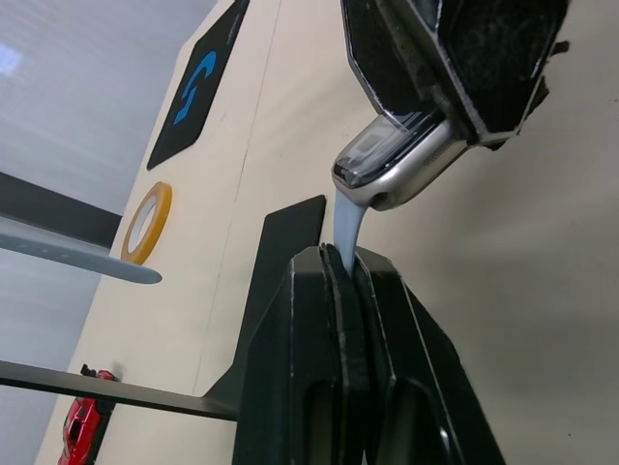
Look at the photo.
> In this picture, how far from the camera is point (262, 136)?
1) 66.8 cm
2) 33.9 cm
2)
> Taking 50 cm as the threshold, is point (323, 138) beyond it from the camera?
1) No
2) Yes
1)
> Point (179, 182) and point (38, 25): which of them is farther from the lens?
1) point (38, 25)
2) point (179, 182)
1)
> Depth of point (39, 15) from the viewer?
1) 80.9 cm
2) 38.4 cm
1)
